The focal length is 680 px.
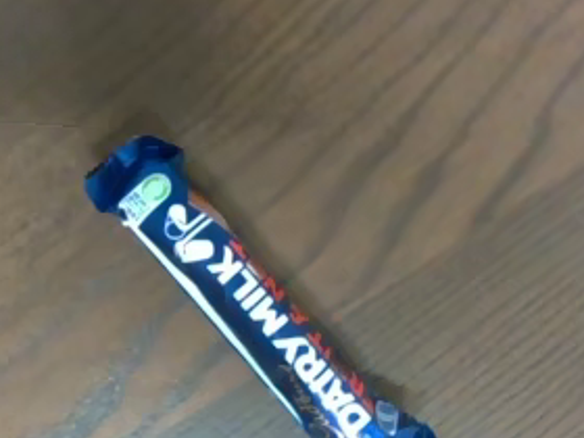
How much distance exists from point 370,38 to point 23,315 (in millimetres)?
166

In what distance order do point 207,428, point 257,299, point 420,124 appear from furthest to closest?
1. point 420,124
2. point 207,428
3. point 257,299

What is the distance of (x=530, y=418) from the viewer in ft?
0.836

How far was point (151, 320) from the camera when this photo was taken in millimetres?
244

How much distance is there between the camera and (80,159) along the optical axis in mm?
247

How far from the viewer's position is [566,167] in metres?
0.266

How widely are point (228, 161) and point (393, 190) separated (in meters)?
0.062

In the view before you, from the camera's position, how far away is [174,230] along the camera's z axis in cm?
22.1

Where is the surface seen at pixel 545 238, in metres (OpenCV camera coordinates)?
(0.092, 0.008, 0.263)

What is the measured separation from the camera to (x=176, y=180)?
22.5 centimetres

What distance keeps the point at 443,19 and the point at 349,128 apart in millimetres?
55

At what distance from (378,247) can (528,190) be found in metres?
0.060

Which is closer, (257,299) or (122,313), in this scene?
(257,299)

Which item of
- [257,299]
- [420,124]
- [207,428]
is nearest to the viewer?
[257,299]

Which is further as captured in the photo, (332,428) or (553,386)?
(553,386)

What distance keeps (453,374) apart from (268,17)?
14.9 centimetres

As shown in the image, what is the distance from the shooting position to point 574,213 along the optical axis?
26.5cm

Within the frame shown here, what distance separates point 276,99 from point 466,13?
7.9cm

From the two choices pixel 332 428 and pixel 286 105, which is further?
pixel 286 105

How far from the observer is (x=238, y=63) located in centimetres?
25.7

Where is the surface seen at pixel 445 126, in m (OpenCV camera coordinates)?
(0.056, -0.034, 0.263)

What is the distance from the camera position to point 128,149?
0.230m

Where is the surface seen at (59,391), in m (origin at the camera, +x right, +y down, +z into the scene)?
(-0.085, 0.063, 0.237)
